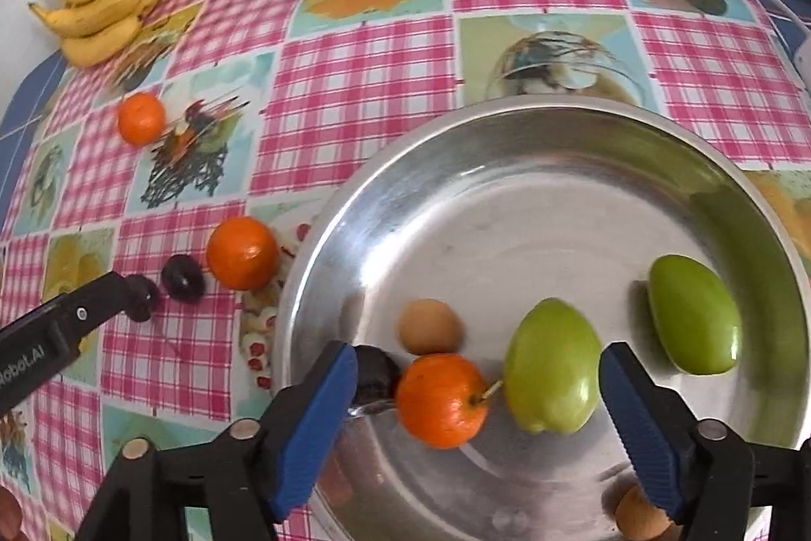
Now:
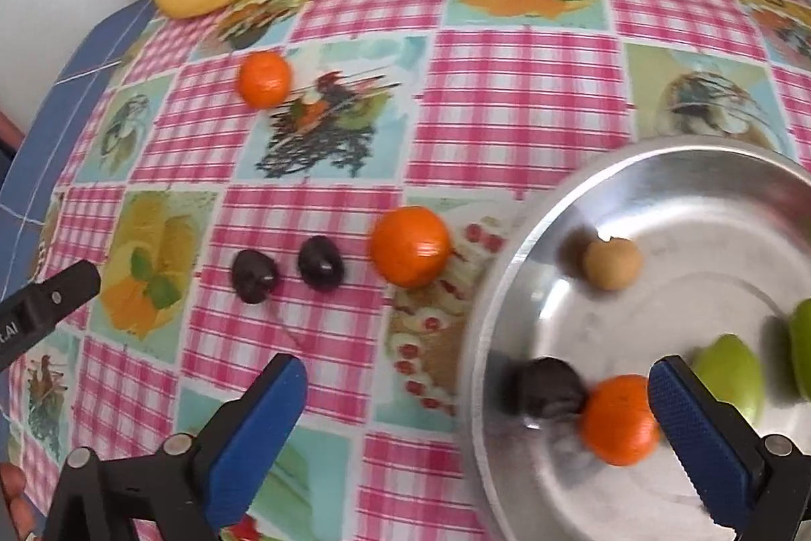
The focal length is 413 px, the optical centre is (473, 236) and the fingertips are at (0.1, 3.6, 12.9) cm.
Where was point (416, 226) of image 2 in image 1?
[239, 233]
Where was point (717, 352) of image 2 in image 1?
[533, 320]
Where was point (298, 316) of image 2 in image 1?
[176, 328]
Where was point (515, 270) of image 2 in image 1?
[317, 262]
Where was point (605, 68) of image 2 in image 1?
[437, 48]
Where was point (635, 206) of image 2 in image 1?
[450, 182]
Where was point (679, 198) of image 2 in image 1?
[501, 166]
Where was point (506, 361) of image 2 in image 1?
[322, 351]
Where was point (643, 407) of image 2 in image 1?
[450, 385]
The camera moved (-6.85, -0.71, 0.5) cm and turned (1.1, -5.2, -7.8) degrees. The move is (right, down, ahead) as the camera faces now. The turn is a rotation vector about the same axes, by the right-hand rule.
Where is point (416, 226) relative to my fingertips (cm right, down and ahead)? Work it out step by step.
Match in image 1: (239, 233)
Lens distortion: too large to triangulate
Depth by eye: about 17.2 cm
Right of the camera = (x - centre x) * depth / focal length = (416 - 473) * 17.2 / 413 = -2.4 cm
Down from the camera = (y - centre y) * depth / focal length = (226 - 236) * 17.2 / 413 = -0.4 cm
Offset = (right, down, depth) - fingertips = (-2.4, -0.4, 17.2) - (0.1, 3.6, 12.9) = (-2.5, -4.0, 4.3) cm
Would closing now pinch that exact spot? no
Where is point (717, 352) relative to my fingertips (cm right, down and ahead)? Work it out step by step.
Match in image 1: (533, 320)
Lens distortion: too large to triangulate
Depth by eye: about 14.2 cm
Right of the camera: about 9.9 cm
Down from the camera: about 4.7 cm
Offset = (right, down, depth) - fingertips = (9.9, 4.7, 14.2) - (0.1, 3.6, 12.9) = (9.8, 1.1, 1.3) cm
Would closing now pinch that exact spot? no
